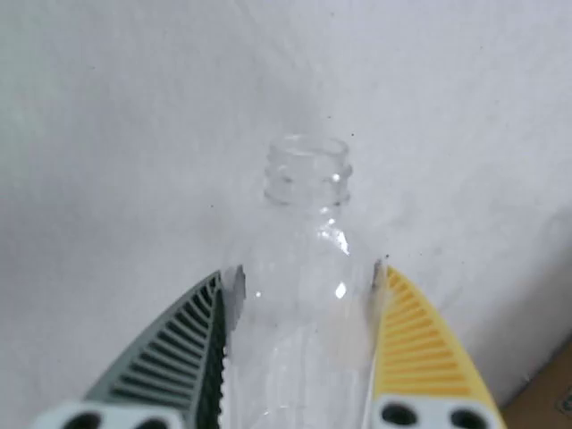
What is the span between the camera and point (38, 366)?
0.547 feet

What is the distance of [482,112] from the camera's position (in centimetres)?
17.5

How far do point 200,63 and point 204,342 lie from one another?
0.363ft

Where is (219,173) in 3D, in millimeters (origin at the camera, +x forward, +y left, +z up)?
(166, 28, 17)

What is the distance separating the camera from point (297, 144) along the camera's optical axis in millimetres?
168

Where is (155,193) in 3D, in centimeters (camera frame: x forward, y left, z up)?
(16.4, 5.4, 0.9)

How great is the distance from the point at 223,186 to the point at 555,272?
6.15 inches

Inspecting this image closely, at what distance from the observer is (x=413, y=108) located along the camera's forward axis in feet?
0.562

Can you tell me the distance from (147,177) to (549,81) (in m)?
0.177

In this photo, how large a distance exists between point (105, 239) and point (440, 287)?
14.5 centimetres

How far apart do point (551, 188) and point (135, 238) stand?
7.21 inches

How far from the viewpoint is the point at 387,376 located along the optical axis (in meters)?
0.091

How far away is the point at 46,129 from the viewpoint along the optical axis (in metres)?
0.157

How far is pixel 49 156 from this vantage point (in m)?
0.158

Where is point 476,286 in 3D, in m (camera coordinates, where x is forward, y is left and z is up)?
(0.184, -0.086, -0.032)

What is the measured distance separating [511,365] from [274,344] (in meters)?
0.131

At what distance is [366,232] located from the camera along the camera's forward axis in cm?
17.5

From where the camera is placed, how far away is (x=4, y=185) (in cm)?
15.7
